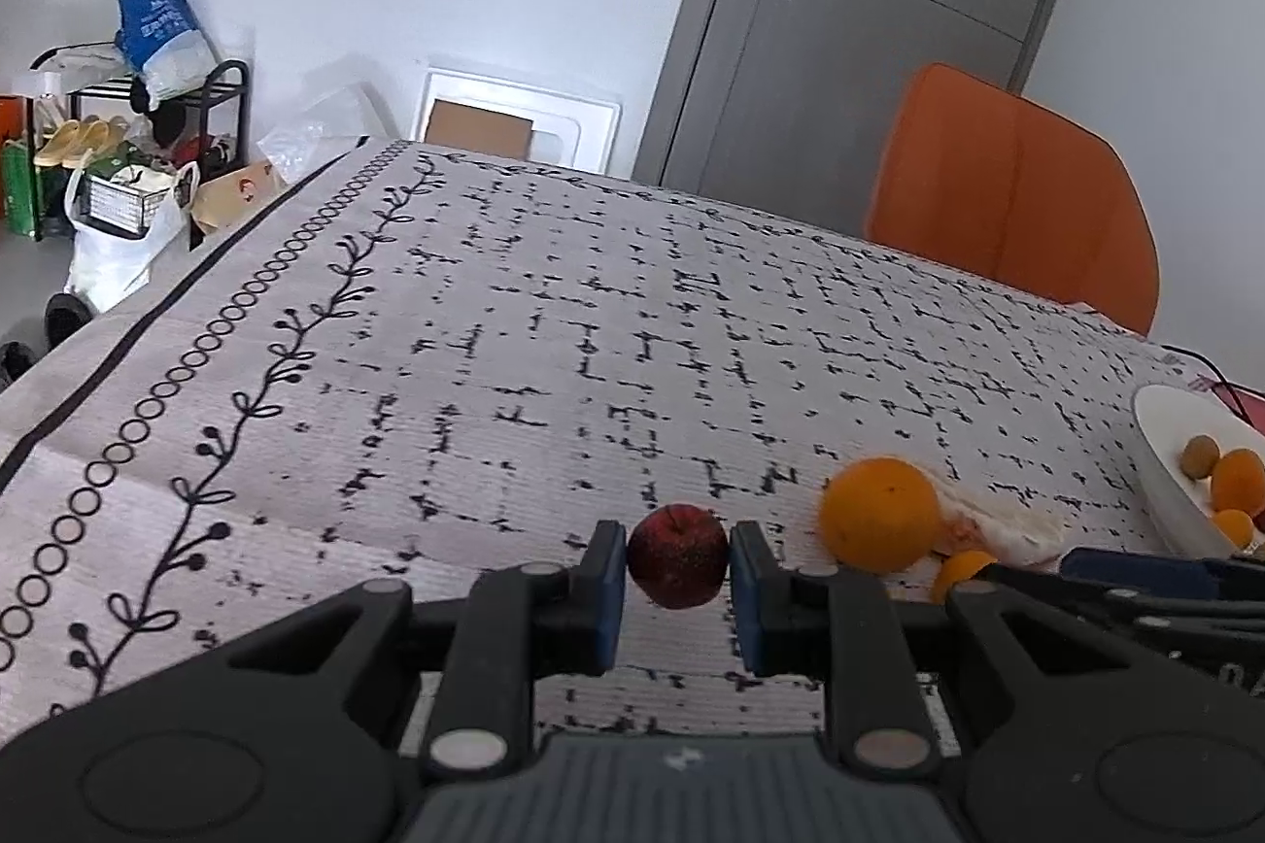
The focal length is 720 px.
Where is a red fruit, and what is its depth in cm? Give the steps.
Pixel: (680, 544)
Edge pixels: (678, 505), (678, 609)
Span in the image = 609 - 505 = 104 px
Physical span ~ 2.1 cm
Distance from the camera = focal length * physical span / span in the image = 720 * 2.1 / 104 = 14.5 cm
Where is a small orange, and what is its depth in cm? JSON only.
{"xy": [880, 518], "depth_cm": 21.1}
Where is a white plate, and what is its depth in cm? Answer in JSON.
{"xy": [1166, 413], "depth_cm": 35.2}
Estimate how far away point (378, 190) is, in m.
0.365
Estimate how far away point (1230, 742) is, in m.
0.049
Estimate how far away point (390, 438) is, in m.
0.207
